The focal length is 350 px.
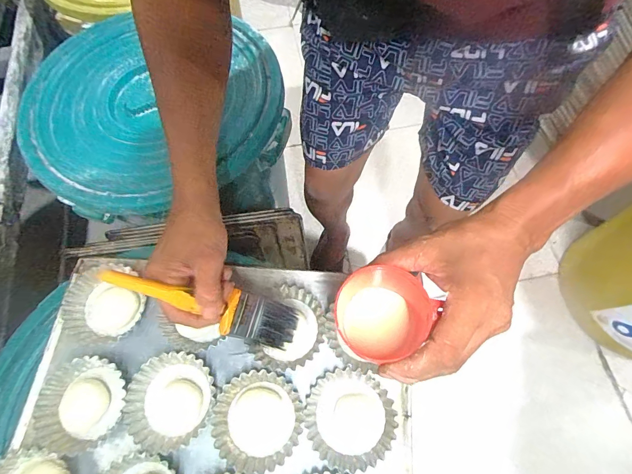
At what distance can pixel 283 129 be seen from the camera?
1.918ft

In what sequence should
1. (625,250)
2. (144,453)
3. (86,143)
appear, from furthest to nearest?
1. (625,250)
2. (86,143)
3. (144,453)

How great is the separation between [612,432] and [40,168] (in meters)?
1.29

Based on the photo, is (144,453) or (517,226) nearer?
(517,226)

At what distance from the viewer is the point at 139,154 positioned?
0.56 meters

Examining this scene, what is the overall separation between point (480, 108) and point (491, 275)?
29.1 centimetres

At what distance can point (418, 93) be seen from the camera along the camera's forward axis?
1.505 feet

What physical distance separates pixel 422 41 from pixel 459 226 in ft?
0.82

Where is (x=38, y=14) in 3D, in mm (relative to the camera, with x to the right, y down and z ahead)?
(-615, -493, 766)

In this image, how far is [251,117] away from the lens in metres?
0.57

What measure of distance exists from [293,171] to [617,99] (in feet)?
2.85

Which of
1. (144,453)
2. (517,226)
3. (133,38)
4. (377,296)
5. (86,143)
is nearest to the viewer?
(517,226)

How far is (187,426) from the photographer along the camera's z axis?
395 mm

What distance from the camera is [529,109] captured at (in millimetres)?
427

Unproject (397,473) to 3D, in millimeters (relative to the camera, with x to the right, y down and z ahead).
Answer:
(84, 244, 357)

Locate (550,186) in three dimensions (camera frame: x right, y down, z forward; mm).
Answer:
(173, -37, 255)

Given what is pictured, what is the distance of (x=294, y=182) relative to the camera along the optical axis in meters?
1.06

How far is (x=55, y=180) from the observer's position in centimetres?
52.5

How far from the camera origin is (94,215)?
0.53 meters

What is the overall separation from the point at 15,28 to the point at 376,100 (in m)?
0.77

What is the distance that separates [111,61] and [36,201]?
0.29 m

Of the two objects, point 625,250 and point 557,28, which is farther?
point 625,250

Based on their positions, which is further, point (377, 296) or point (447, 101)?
point (447, 101)
